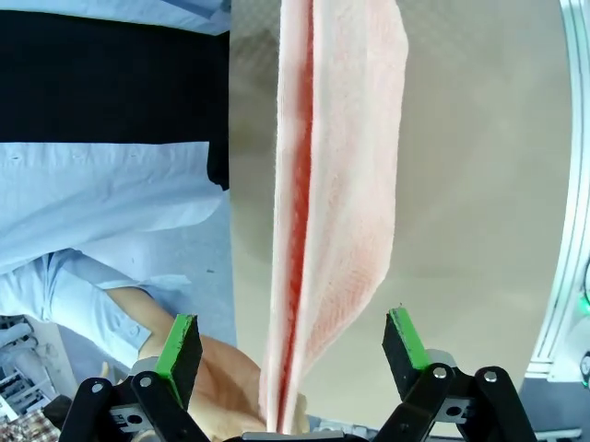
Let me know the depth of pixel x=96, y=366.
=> ~250.7 centimeters
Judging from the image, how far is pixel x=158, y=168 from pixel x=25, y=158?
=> ~21.5 centimeters
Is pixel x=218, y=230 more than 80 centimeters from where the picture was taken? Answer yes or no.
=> Yes
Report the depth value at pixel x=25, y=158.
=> ~29.0 centimeters
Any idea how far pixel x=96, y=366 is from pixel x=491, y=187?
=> ~324.9 centimeters
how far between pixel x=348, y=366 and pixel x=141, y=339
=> ~42.0 centimeters
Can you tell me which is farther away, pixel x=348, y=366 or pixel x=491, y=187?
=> Pixel x=348, y=366
